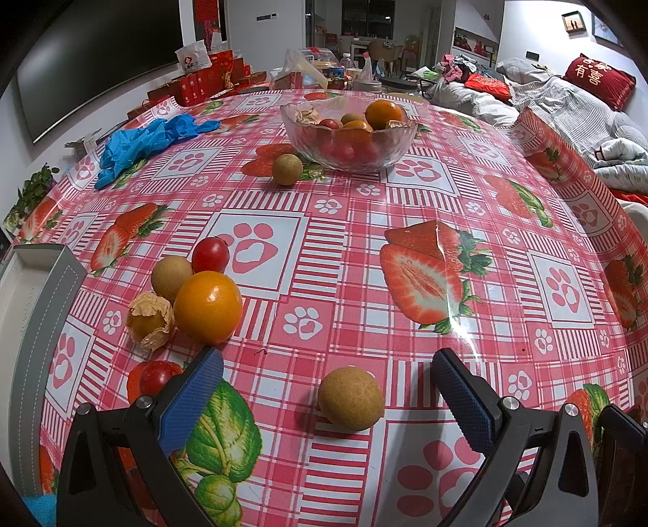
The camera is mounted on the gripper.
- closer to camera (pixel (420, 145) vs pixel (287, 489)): pixel (287, 489)
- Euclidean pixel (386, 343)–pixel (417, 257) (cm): 6.3
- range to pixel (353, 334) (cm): 12.2
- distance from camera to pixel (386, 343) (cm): 11.8
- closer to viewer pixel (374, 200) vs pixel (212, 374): pixel (212, 374)
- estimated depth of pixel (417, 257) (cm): 15.1
